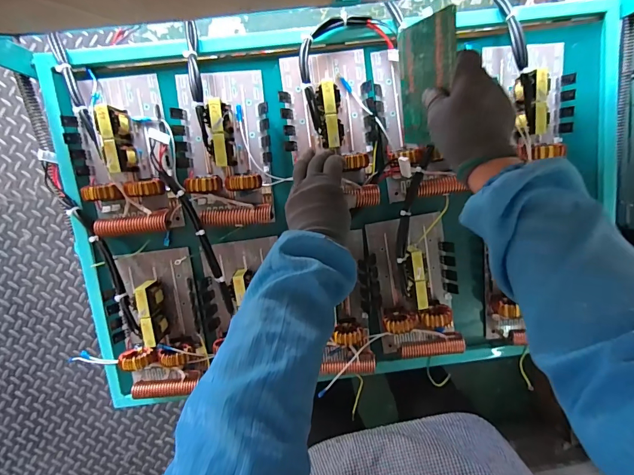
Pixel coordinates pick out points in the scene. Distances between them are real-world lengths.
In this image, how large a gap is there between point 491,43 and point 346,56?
222 mm

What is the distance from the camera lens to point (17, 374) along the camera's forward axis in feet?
3.495

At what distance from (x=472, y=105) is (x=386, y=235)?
0.262 meters

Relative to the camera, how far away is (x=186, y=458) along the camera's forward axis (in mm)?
244

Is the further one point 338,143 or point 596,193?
point 596,193

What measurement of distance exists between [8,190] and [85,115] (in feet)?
2.263

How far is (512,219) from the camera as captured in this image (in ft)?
1.053

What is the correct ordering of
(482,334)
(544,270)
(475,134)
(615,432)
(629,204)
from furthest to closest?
(629,204) > (482,334) > (475,134) > (544,270) > (615,432)

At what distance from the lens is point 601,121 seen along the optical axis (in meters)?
0.580

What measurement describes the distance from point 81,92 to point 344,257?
430 millimetres

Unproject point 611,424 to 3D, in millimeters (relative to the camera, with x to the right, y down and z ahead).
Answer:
(193, 122, 237)

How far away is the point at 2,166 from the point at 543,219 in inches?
47.81

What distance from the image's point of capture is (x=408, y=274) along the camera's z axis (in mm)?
551

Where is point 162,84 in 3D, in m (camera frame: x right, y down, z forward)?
(-0.227, -0.225, 0.540)

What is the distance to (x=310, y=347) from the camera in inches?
12.61

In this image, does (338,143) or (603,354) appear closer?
(603,354)

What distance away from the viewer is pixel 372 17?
51.8 cm

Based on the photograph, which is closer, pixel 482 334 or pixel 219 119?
pixel 219 119

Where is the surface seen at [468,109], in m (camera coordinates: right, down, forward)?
(0.152, -0.129, 0.363)

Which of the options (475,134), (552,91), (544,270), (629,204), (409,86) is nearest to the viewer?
(544,270)

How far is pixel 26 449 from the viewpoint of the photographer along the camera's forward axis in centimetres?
111.5

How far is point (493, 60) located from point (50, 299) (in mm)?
1193

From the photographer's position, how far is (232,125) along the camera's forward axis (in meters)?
0.547
